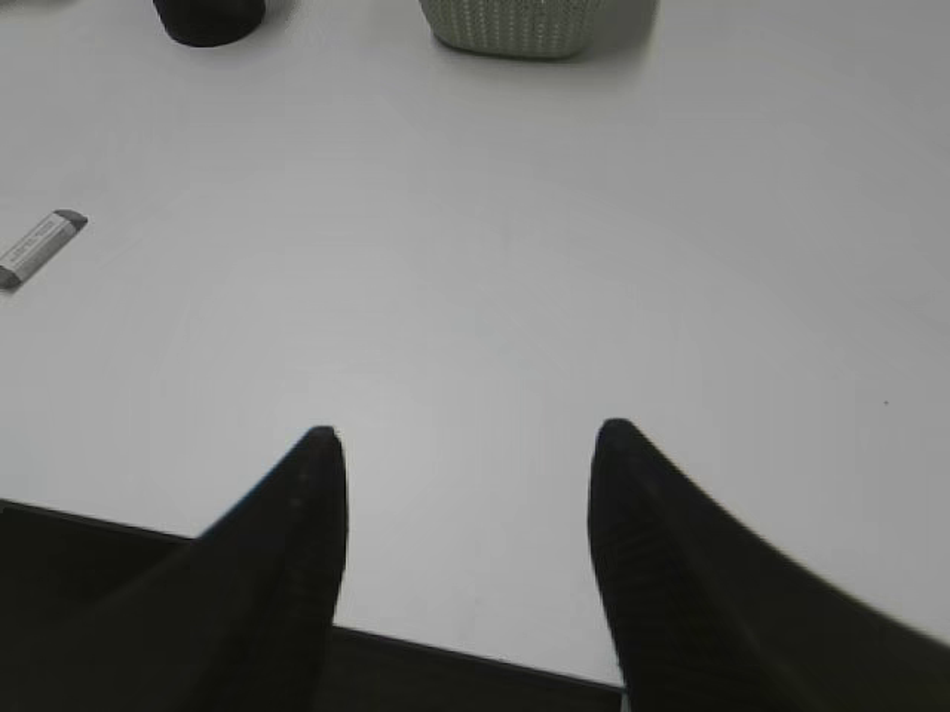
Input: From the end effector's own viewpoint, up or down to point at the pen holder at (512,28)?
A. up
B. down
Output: A. up
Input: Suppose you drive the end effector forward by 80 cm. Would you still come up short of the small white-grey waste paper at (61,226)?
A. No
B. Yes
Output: A. No
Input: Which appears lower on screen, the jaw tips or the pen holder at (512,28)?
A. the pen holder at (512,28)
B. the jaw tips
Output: B. the jaw tips
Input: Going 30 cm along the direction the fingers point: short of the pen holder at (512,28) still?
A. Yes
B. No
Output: A. Yes
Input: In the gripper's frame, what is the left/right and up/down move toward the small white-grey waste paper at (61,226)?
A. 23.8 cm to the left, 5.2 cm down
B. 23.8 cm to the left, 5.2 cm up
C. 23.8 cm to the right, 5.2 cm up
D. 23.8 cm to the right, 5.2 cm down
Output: A. 23.8 cm to the left, 5.2 cm down
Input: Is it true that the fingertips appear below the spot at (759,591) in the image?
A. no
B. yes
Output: A. no
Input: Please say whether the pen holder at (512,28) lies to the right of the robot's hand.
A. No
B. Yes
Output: B. Yes
